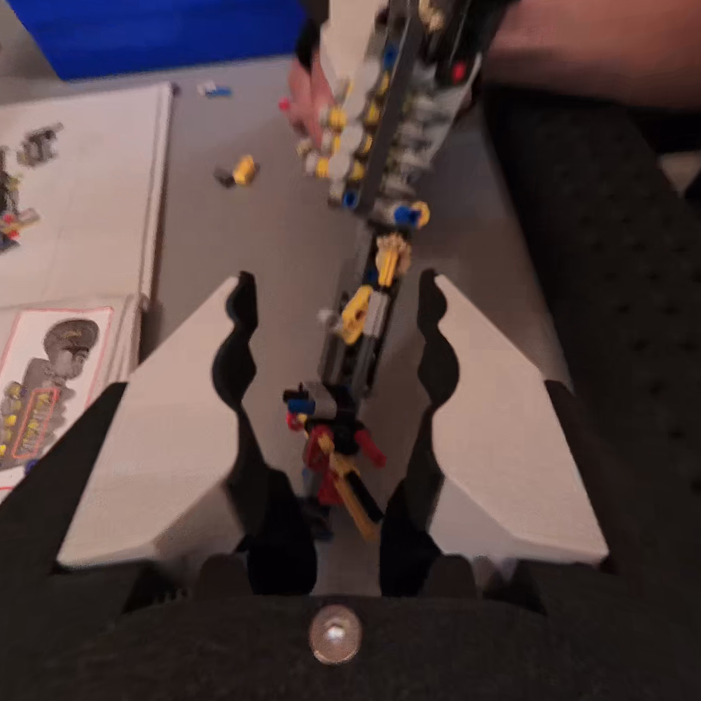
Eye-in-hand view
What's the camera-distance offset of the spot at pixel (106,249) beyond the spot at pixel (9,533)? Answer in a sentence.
The spot at pixel (106,249) sits 22.0 centimetres further back.
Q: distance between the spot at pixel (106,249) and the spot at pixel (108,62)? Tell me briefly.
Looks like 25.6 centimetres.
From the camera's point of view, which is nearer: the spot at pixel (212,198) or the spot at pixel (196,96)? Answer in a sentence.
That would be the spot at pixel (212,198).
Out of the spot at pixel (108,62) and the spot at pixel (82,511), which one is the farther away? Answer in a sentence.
The spot at pixel (108,62), it's more distant.
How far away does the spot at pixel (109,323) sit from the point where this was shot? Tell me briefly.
Maybe 24.2 centimetres.
